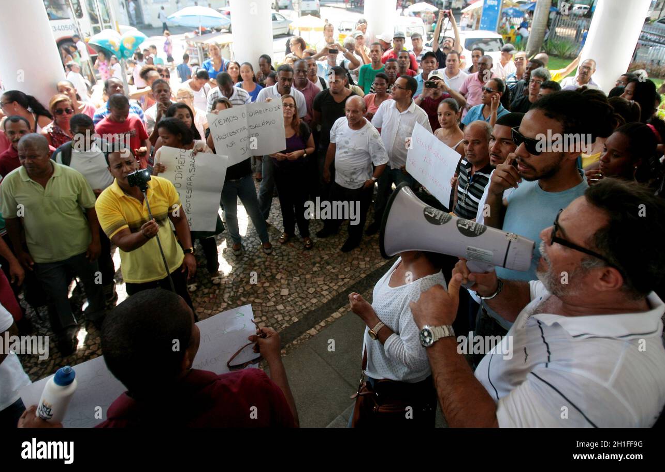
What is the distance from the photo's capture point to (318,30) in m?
15.1

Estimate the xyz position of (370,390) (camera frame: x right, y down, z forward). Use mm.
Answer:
(206, 849, 2100)

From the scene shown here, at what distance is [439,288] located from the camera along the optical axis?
1.66m

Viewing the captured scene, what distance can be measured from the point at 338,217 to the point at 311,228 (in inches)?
25.4

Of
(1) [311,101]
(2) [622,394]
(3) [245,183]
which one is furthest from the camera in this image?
(1) [311,101]

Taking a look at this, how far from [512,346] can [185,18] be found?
15.7 meters

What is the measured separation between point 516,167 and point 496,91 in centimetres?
308

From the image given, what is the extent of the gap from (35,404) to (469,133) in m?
3.31

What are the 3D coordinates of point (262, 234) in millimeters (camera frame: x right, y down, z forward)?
(-906, -19, 4917)

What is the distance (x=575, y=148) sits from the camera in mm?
2001

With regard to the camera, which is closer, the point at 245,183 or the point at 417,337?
the point at 417,337

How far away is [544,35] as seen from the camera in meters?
17.3

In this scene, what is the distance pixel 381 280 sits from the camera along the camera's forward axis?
2.27 m

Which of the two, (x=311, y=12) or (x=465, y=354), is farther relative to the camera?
(x=311, y=12)

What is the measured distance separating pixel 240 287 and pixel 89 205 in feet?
5.58

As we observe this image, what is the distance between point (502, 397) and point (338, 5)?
40660mm

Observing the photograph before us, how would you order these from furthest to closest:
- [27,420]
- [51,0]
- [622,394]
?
[51,0] > [27,420] > [622,394]

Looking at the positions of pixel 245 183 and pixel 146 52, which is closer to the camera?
pixel 245 183

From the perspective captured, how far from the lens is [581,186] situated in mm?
2109

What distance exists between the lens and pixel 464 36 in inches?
597

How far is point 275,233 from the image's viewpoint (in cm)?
542

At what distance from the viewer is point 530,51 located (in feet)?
58.1

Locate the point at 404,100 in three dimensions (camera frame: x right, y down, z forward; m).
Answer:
(0.92, -1.74, 4.92)
